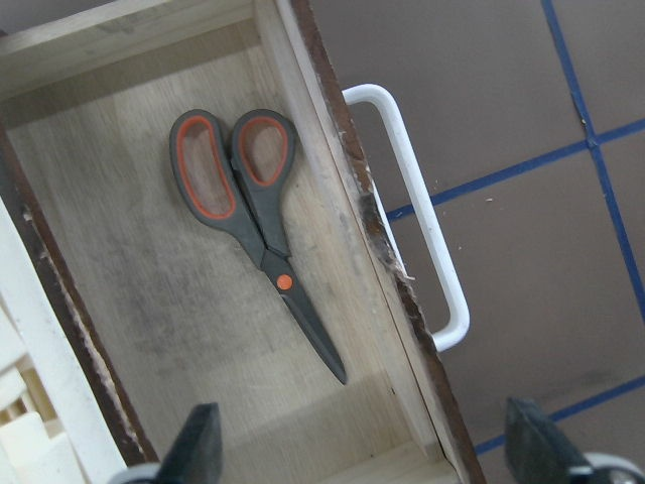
How far from the camera would you say the spot at (x=497, y=392) is? [mm] Number only. 452
farther from camera: the spot at (x=513, y=136) or the spot at (x=151, y=266)? spot at (x=513, y=136)
How far from the camera would you say the spot at (x=429, y=225) is? [mm] Number only. 277
Tell me how far into the scene the spot at (x=230, y=436) sits, measured from the camera. [mm] Number only. 304
Estimate the distance between the camera and the spot at (x=368, y=436). [mm] Number only. 315
How far is the spot at (x=505, y=361) from me, looking through this camera? [mm] Number only. 450
